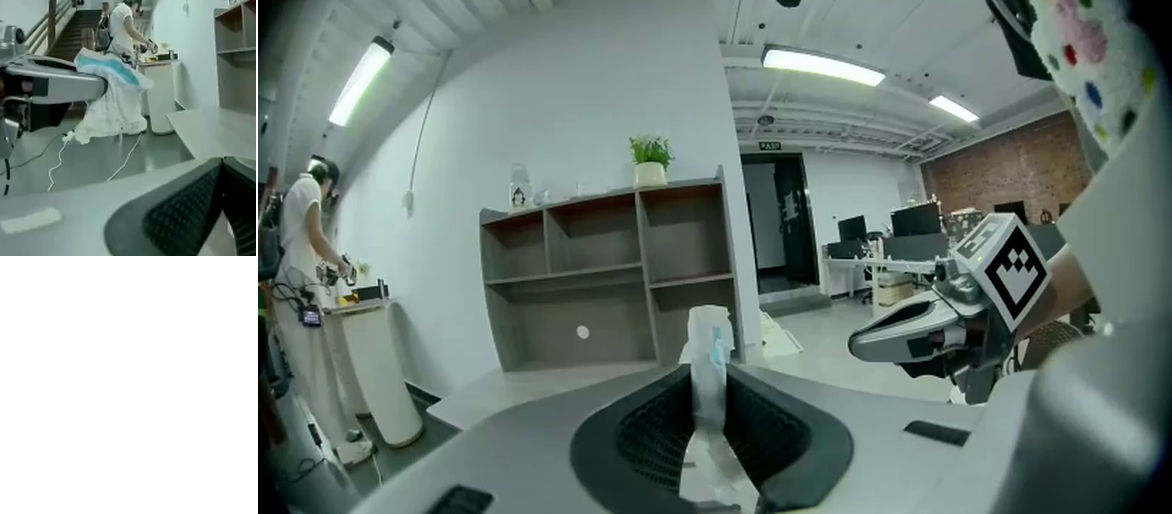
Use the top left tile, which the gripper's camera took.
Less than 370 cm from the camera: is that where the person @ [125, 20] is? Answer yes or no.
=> yes
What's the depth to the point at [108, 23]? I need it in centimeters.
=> 179.1
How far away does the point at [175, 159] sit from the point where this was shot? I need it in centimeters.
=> 146.7
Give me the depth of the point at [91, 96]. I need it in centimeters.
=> 22.0
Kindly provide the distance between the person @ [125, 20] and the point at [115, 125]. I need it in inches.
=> 68.1
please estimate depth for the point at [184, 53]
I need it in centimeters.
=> 195.1
